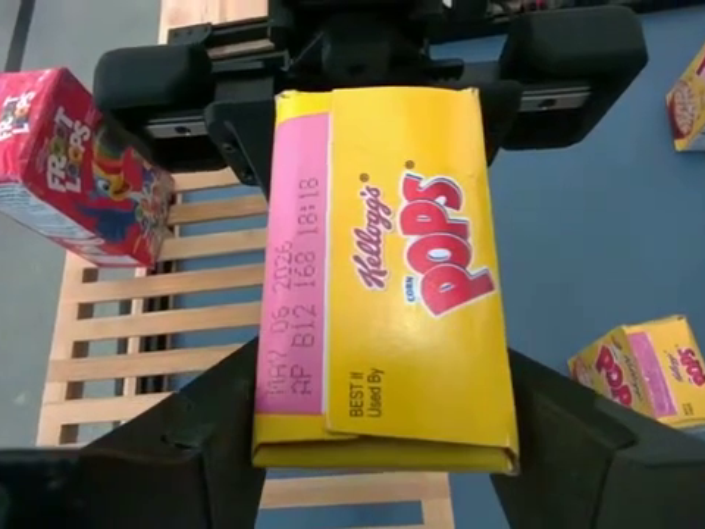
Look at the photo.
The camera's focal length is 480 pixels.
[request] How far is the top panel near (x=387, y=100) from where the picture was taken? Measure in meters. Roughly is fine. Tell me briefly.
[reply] I'd say 0.10 metres.
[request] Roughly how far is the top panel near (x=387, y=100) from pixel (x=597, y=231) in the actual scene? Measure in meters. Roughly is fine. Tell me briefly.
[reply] Somewhere around 0.46 metres.
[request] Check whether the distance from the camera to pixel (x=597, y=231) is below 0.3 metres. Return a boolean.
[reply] false
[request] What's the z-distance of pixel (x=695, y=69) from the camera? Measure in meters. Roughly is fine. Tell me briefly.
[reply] I'd say 0.48 metres.
